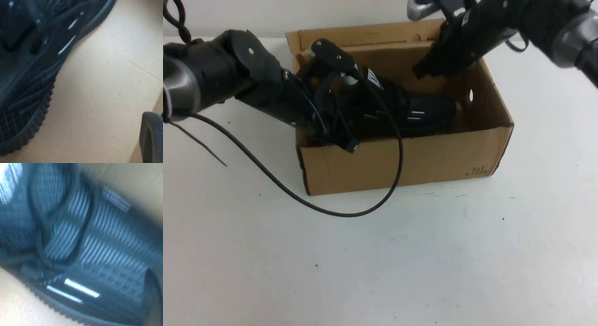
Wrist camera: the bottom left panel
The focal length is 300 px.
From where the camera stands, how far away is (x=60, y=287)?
0.755ft

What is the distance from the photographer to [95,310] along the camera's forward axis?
0.243m

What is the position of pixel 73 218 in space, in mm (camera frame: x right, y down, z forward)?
(-6, -20, 228)

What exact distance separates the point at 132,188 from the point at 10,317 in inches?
5.68

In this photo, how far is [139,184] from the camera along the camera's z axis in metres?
0.236

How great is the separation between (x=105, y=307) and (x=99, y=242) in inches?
2.05

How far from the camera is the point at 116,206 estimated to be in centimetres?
24.2

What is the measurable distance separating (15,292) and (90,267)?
0.068 m

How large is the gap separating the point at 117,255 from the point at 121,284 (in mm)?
22

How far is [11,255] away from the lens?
0.218 m

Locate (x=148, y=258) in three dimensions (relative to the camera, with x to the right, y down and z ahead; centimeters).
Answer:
(5.2, 1.0, 24.2)

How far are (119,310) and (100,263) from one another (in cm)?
4.1

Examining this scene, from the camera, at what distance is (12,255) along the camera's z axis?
218 mm

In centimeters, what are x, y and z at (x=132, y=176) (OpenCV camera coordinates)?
(3.8, -5.1, 23.1)

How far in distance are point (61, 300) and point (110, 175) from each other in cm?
10.7

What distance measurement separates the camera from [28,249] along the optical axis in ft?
0.717

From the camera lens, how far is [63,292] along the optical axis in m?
0.234

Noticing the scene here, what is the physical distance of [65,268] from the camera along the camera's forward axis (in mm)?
227
